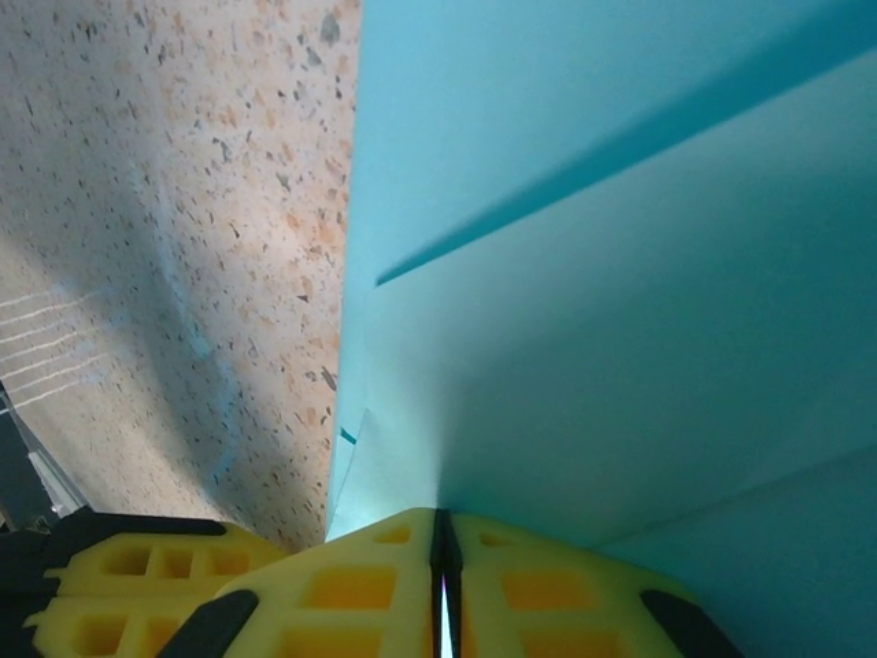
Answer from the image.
The planar move that aligns the end effector with the paper seen at column 617, row 315 is 17 millimeters to the right and 49 millimeters up.
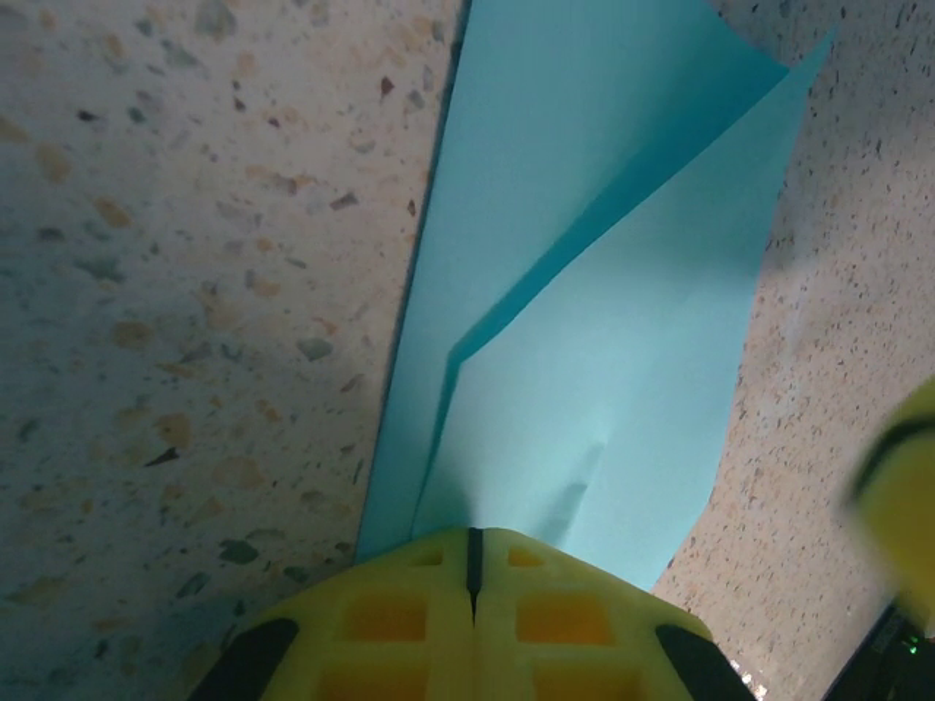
The planar move that aligns the end effector with the folded paper seen at column 585, row 292 is 18 millimeters to the right and 38 millimeters up.
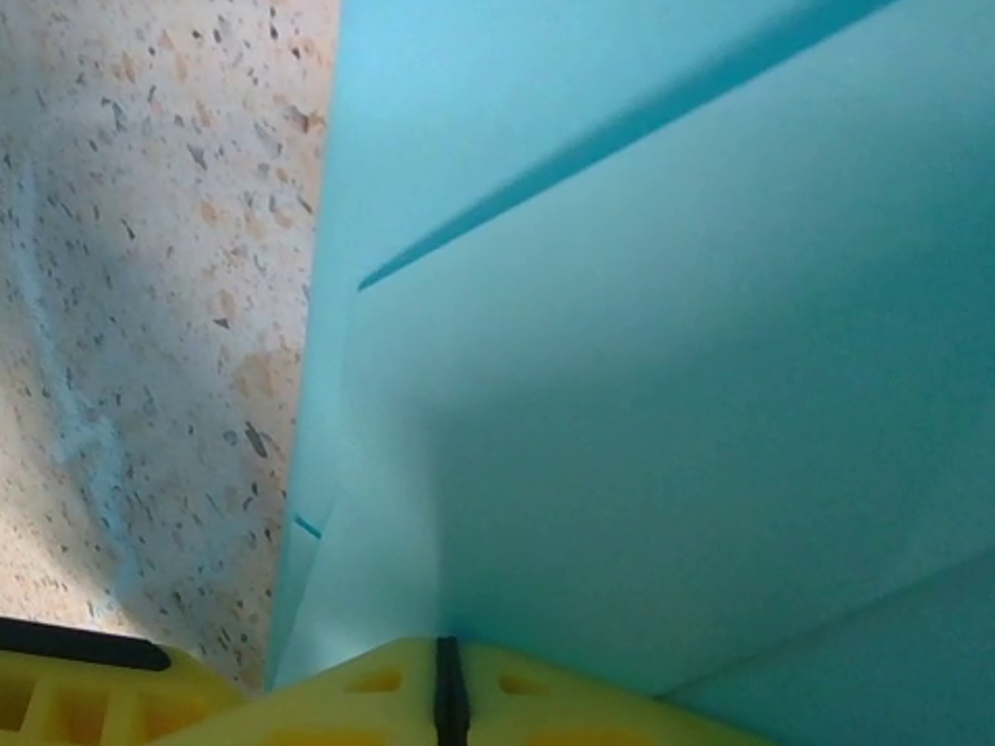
The planar move that aligns the end effector with the paper seen at column 709, row 285 is 18 millimeters to the right and 52 millimeters up.
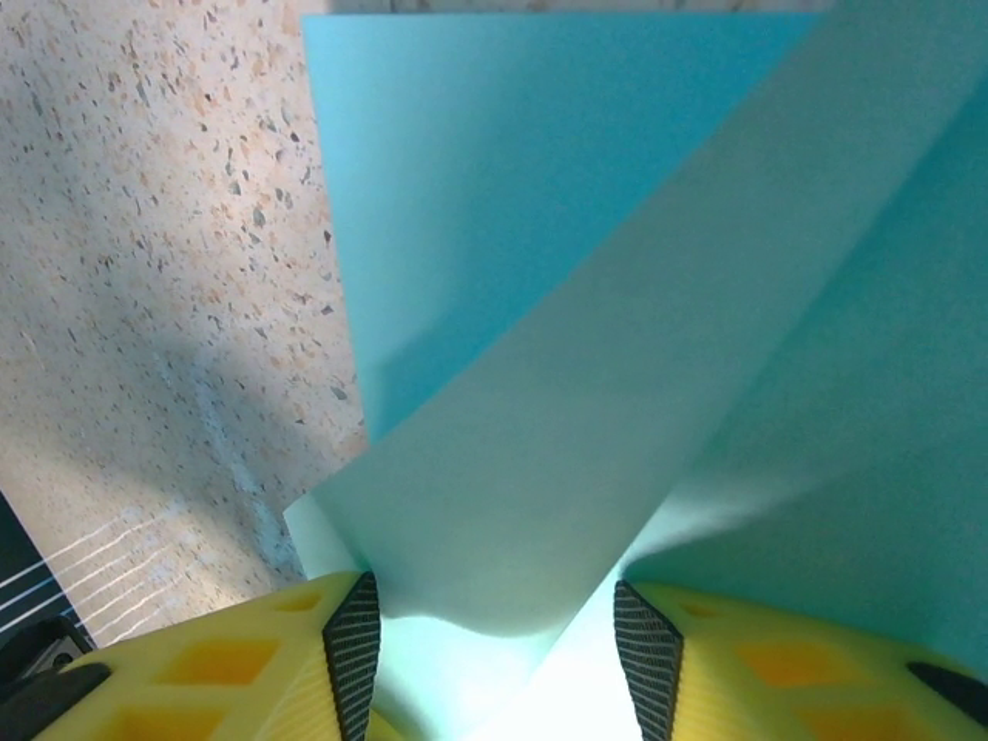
The planar move that aligns the end effector with the paper seen at column 618, row 309 is 13 millimeters to the right and 49 millimeters up.
